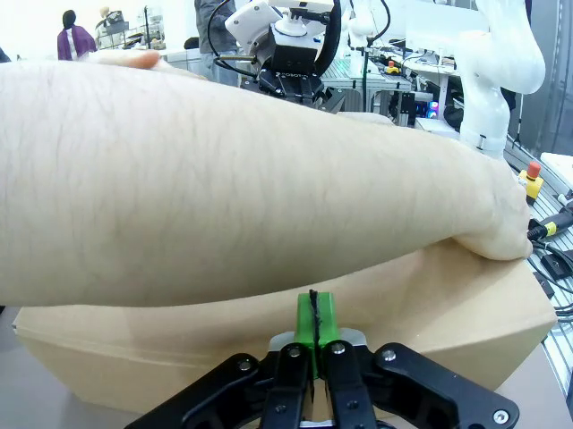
Give me the range from the camera to the point at <532, 171>.
(a) 69 cm (b) 38 cm
-> a
For the log: distance between the point at <514, 129> and the point at <427, 45>?
(a) 133 cm (b) 240 cm
-> a
i need the depth for the point at <68, 39>
(a) 339 cm (b) 169 cm
-> a
What distance is the point at <551, 116> from the camera at?
(a) 57 cm (b) 114 cm (c) 227 cm (d) 28 cm
-> c
Quick one: the point at <180, 22> nearer the lens than the point at <427, 45>?
(a) No (b) Yes
-> a
